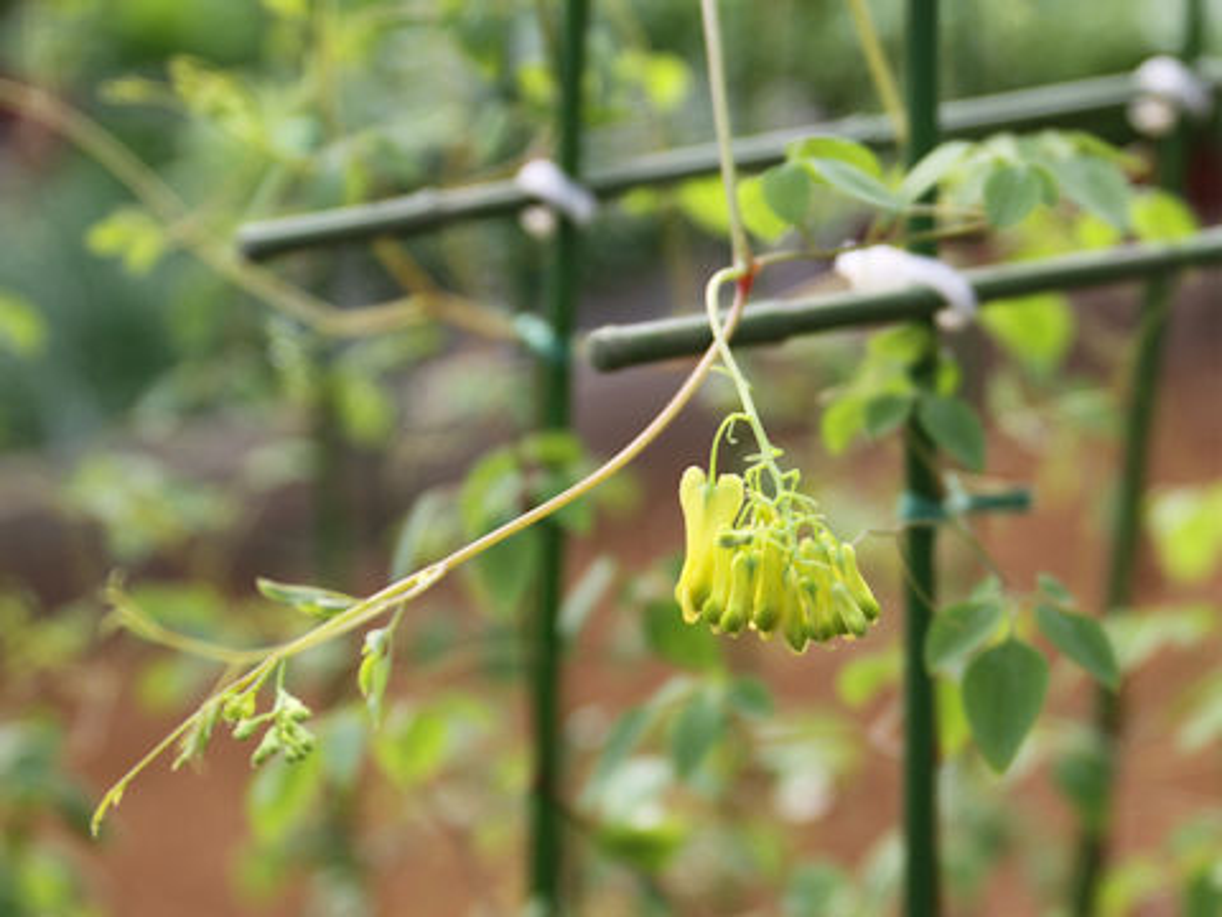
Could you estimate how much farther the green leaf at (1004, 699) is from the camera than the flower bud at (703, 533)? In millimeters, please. 125 millimeters
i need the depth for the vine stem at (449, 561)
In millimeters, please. 555 millimeters
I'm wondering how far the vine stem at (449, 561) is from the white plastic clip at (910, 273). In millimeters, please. 213 millimeters
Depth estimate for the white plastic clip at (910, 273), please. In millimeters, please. 692 millimeters
